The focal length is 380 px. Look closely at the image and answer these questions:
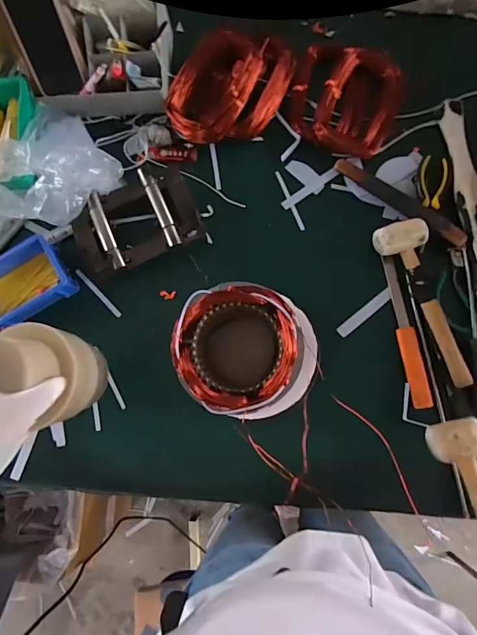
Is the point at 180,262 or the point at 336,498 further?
the point at 180,262

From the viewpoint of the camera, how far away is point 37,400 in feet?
1.147

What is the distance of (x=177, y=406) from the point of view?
60.0 cm

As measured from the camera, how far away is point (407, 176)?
2.019 feet

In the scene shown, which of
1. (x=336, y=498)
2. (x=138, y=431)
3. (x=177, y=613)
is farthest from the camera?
(x=138, y=431)

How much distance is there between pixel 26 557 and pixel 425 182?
1.221 m

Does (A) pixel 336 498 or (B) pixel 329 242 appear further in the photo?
(B) pixel 329 242

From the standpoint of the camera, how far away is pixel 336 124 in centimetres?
63.0

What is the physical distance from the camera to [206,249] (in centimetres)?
62.3

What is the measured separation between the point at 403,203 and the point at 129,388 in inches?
20.78

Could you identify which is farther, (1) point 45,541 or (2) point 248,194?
(1) point 45,541

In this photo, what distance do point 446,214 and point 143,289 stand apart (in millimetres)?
499

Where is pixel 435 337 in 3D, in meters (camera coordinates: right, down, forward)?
(0.289, 0.030, 0.560)

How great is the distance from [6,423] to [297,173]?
545 millimetres

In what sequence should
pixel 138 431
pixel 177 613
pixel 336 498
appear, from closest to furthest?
pixel 177 613 → pixel 336 498 → pixel 138 431

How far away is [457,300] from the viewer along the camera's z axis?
1.909 feet

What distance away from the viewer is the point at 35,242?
0.590m

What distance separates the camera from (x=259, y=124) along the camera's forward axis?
0.635 m

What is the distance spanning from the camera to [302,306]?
1.976 feet

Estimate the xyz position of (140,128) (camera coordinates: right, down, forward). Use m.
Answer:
(-0.168, -0.325, 0.653)

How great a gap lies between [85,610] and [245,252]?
1333 mm

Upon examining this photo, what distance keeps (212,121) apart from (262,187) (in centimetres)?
13.3

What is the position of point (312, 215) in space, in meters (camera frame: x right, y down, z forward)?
(0.122, -0.167, 0.626)
